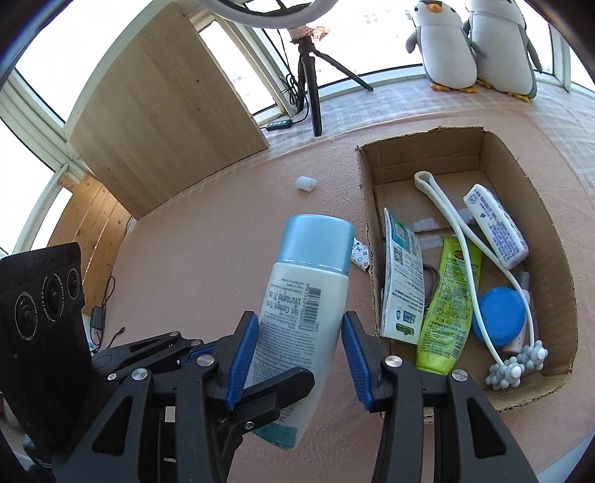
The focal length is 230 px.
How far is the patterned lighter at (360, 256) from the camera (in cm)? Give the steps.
Actual size ≈ 2.8 cm
Opposite edges: (360, 241), (360, 268)
Size in the image = 268 − 241 = 27 px
Distance = focal length × actual size ÷ size in the image = 230 × 2.8 ÷ 27 = 23.9 cm
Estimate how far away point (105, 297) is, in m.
0.498
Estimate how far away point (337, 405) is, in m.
0.176
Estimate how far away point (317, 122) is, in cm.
35.5
